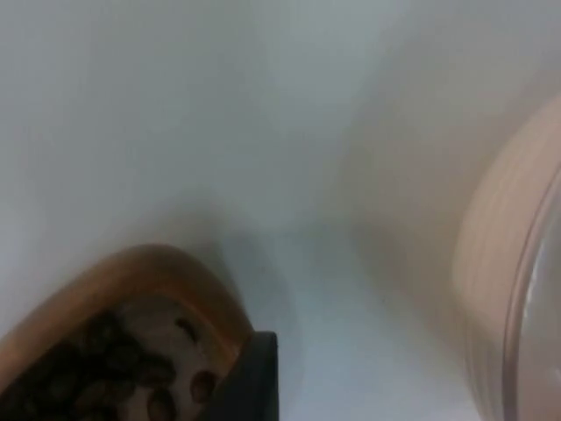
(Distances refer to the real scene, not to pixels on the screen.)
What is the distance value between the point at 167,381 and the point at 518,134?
0.433ft

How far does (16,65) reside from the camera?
142mm

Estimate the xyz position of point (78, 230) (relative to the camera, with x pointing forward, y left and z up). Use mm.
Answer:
(151, 57, -3)

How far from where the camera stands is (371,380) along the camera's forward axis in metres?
0.176

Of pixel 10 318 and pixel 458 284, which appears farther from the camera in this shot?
pixel 458 284

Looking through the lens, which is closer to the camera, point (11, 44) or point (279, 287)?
point (11, 44)

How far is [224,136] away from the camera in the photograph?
155 millimetres

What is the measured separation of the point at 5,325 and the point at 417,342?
0.409 ft

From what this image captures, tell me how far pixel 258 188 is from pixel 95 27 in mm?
61

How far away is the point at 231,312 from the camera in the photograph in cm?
15.7

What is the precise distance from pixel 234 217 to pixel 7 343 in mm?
71

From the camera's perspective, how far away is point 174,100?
15.1 cm

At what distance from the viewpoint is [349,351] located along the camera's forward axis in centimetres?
17.3

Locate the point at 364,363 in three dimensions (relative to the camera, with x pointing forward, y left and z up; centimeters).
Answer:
(17.5, -2.6, -4.6)

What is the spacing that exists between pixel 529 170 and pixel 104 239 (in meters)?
0.134

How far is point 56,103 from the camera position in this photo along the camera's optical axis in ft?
0.476

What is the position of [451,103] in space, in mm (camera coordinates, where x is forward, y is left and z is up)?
(166, -52, 36)

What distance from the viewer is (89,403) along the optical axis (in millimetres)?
152

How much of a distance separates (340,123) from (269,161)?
24 millimetres

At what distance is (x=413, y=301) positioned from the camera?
174mm
